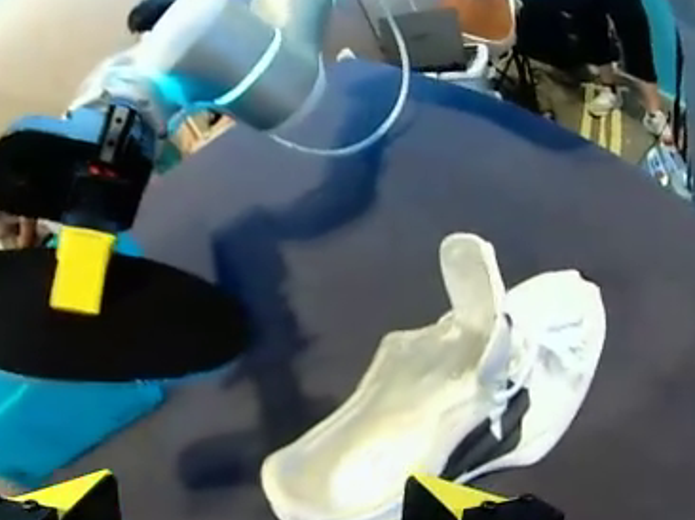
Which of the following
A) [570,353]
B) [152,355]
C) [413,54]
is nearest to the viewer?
[152,355]

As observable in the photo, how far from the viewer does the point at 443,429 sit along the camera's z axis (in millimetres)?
198

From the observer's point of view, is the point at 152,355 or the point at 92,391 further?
the point at 92,391

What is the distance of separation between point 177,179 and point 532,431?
848 millimetres

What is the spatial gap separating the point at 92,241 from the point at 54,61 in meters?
2.33

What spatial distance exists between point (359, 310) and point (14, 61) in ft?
7.98

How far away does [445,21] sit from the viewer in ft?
4.22

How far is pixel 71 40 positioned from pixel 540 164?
2.29 meters

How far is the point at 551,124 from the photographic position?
50.6 centimetres

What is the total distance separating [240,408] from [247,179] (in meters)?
0.45

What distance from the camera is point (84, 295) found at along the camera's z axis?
14.6 centimetres

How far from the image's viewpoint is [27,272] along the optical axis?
0.14m

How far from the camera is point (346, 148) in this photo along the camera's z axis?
64.0cm

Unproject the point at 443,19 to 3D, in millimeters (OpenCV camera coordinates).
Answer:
(399, -898, 1283)

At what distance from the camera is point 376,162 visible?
1.912ft

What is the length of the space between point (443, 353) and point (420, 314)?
0.457 feet

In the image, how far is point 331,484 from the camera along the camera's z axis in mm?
222

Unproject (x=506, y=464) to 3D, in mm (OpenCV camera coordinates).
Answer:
(121, 138, 247)

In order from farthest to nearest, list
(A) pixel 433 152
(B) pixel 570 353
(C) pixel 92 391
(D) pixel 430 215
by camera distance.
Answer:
(A) pixel 433 152 > (D) pixel 430 215 > (C) pixel 92 391 > (B) pixel 570 353

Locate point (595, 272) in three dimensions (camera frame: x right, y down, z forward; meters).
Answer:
(0.244, 0.001, 0.339)

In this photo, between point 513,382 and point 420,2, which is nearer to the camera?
point 513,382

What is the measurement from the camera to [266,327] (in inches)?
17.32

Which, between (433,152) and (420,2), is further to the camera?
(420,2)
